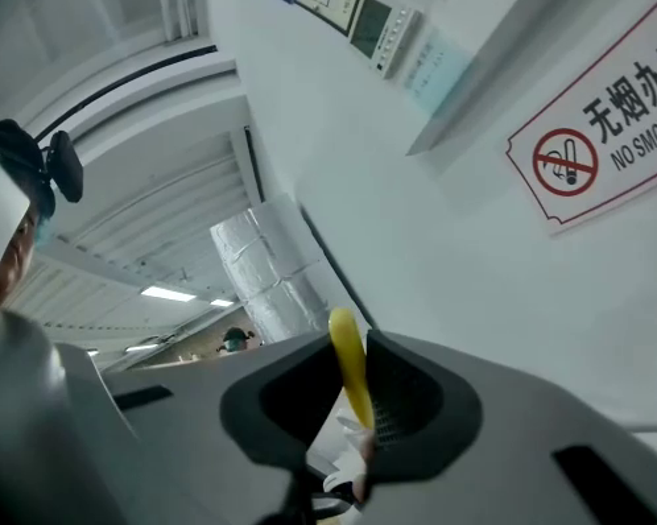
**Question:** I'm trying to figure out if pixel (515, 290) or pixel (236, 309) is closer to the camera. Which? Answer in JSON.
**Answer:** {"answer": "pixel (515, 290)"}

**Question:** Let me check the distance from pixel (236, 309) to pixel (515, 290). Use cm. Answer in JSON.
**Answer:** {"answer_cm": 659.4}

**Question:** Tell me the distance from the camera to pixel (256, 125). Use cm. Answer in JSON.
**Answer:** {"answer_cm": 97.5}

**Question:** Camera-to-pixel (334, 218) range in cm? Answer in JSON.
**Answer:** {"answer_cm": 62.4}

**Question:** pixel (410, 119) vs pixel (308, 176), which is further away
Answer in JSON.
**Answer:** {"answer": "pixel (308, 176)"}

**Question:** Distance of pixel (334, 218) relative to pixel (308, 176) in cm? Answer in JSON.
**Answer:** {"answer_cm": 18.6}

